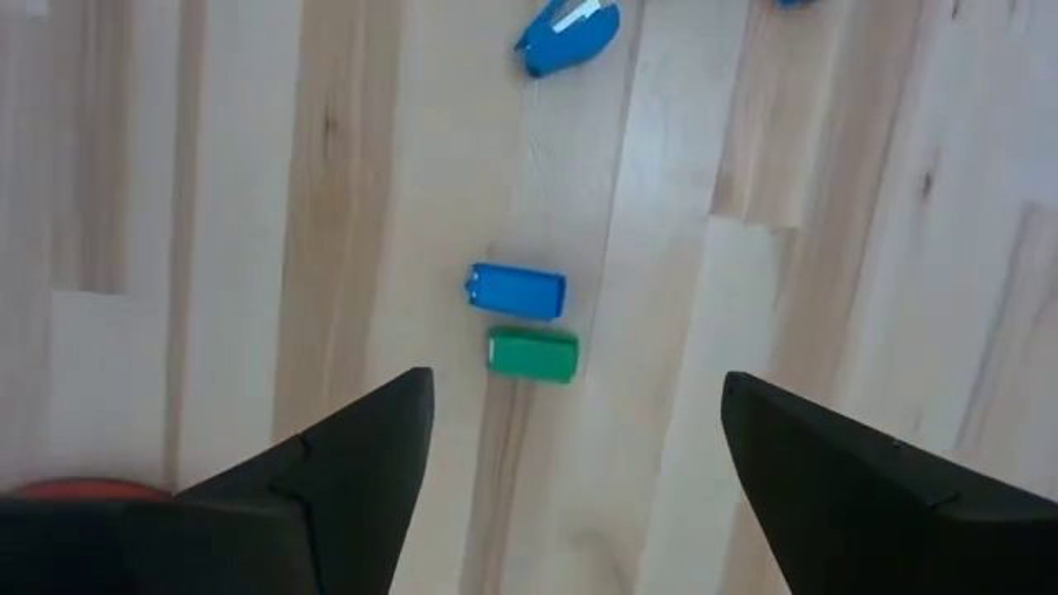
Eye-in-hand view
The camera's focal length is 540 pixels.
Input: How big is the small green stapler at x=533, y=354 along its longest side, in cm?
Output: 3.6 cm
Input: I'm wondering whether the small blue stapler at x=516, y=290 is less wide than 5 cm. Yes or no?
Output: Yes
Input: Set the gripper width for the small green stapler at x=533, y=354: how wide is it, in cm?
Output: 2.2 cm
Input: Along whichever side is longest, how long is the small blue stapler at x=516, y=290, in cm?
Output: 4.1 cm
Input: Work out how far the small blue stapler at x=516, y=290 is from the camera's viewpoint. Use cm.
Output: 21.4 cm
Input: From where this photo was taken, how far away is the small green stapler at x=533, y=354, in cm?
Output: 21.7 cm
